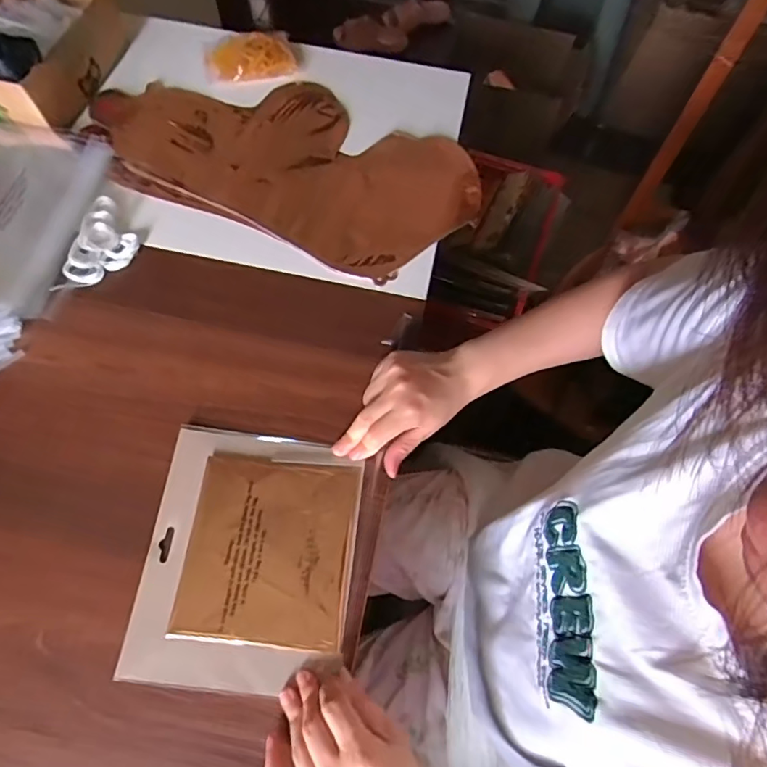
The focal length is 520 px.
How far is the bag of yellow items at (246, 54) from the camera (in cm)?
63.1
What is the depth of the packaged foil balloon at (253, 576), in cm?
41.9
